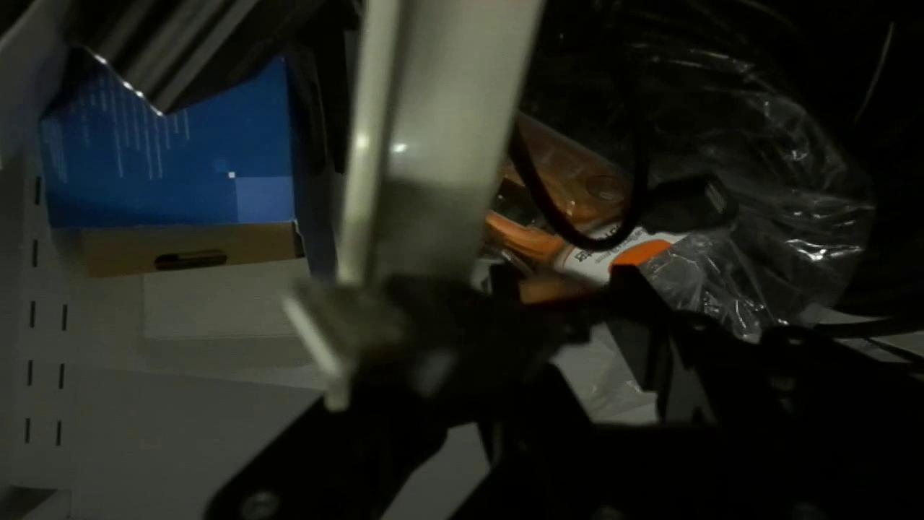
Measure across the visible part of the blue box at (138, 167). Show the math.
True span ≈ 10.8 cm
Endpoints: (44, 175), (292, 156)
Span in the image = √((292 − 44)² + (175 − 156)²) = 249 px
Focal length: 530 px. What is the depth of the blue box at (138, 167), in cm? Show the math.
Depth = focal length × true span / span in the image = 530 × 10.8 / 249 = 23.0 cm
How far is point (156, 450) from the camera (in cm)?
34.6
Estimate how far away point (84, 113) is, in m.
0.227
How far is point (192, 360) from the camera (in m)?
0.330
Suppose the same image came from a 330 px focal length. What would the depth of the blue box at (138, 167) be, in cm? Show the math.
Depth = focal length × true span / span in the image = 330 × 10.8 / 249 = 14.3 cm
